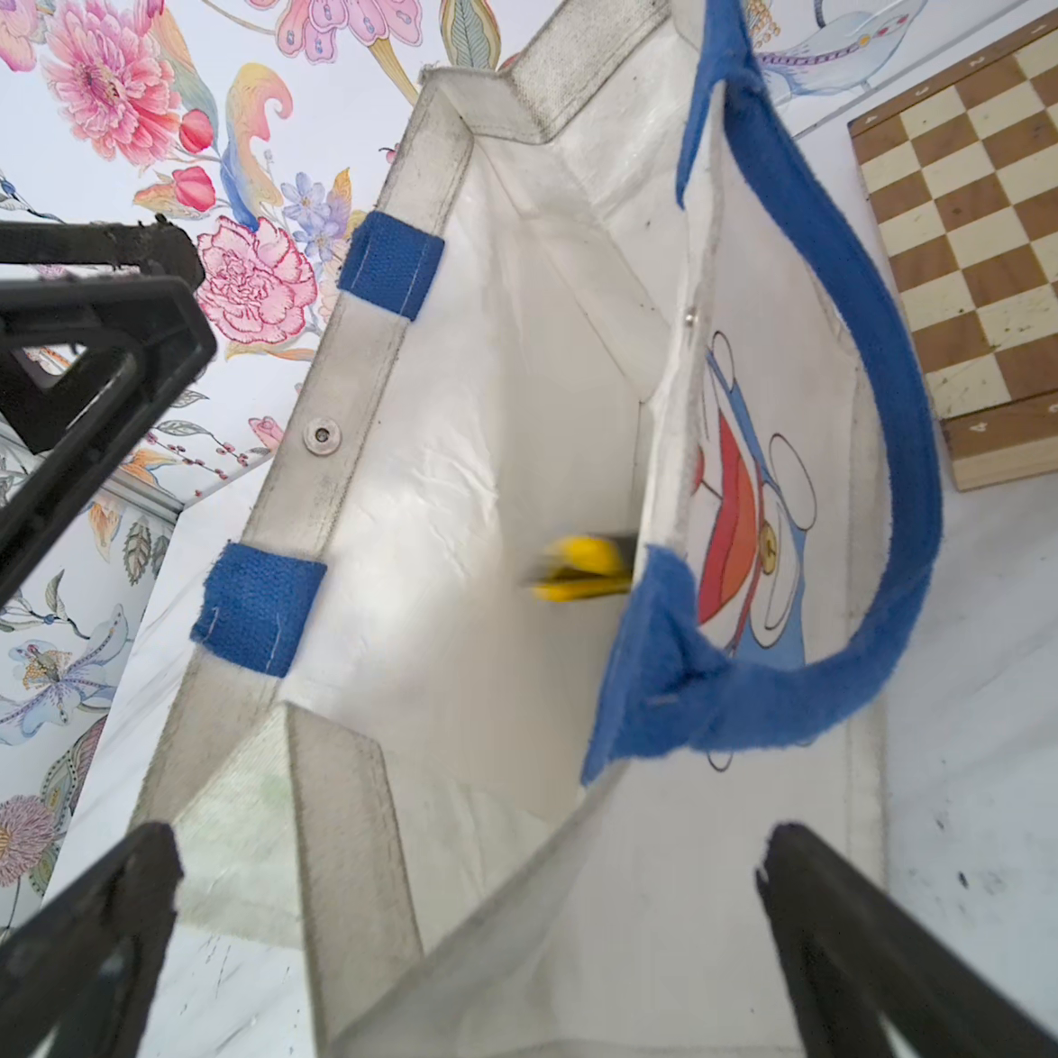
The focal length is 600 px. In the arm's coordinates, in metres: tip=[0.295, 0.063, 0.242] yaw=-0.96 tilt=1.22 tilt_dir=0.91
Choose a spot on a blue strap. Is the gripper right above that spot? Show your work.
Blue strap: at (393, 253)
Going straight down, the gripper lands at: (832, 957)
Gap right in the picture ≈ -0.049 m
Gap up in the picture ≈ 0.226 m
Picture right, in the arm's axes = (cos(yaw), sin(yaw)) = (cos(-0.96), sin(-0.96)) = (0.574, -0.819)
Picture up, in the arm's axes = (-sin(yaw), cos(yaw)) = (0.819, 0.574)
Move = gap right × picture right + gap up × picture up = -0.049 × (0.574, -0.819) + 0.226 × (0.819, 0.574) = (0.157, 0.170) m
New position = tip + move = (0.295, 0.063) + (0.157, 0.170) = (0.452, 0.233) m
Distance to move = √(0.157² + 0.170²) = 0.231 m
Lined up (within 0.02 m)? 0.231 ≥ 0.02, so no
